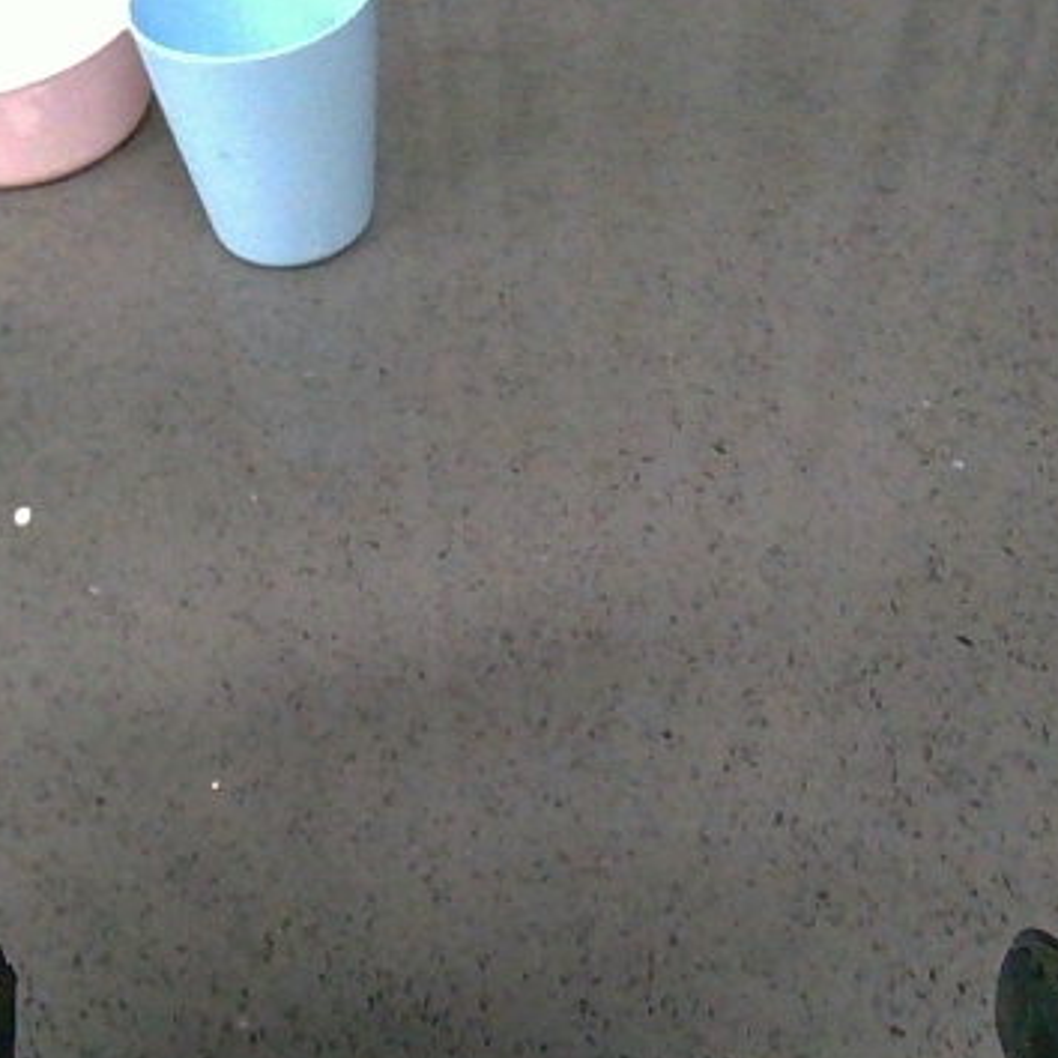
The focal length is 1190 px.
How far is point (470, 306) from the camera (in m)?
0.392
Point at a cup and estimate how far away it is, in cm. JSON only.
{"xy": [261, 58], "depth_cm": 33.7}
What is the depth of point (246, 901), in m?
0.285
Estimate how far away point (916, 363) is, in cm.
36.1
